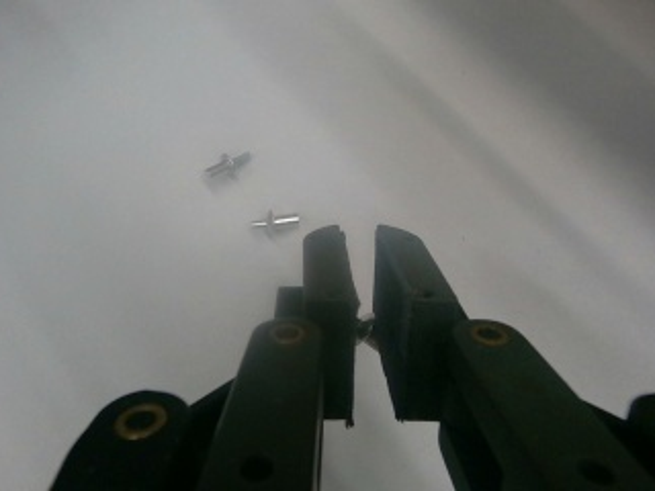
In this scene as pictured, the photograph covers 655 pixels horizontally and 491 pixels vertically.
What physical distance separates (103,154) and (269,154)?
6.8cm

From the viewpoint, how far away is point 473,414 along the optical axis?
0.06 m

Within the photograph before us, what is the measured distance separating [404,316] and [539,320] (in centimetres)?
8.8

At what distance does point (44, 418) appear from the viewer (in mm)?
146

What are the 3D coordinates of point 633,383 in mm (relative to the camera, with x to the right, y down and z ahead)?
(94, 42, 138)

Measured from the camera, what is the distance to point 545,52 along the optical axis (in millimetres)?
176

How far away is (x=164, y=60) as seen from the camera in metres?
0.19

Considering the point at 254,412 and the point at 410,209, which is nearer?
the point at 254,412

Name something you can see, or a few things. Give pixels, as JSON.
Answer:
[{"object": "small silvery screw", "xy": [361, 330]}]

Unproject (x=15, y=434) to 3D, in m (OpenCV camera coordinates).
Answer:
(-0.104, 0.063, 0.145)

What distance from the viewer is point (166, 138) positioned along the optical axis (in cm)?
17.6

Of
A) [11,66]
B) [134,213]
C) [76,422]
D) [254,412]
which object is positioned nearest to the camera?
[254,412]

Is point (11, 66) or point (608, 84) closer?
point (608, 84)

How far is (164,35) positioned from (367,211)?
12.2 cm

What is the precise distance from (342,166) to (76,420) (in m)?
0.13

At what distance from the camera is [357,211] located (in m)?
0.16

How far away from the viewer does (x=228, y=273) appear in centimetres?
15.7

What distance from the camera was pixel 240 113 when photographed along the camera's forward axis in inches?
7.00
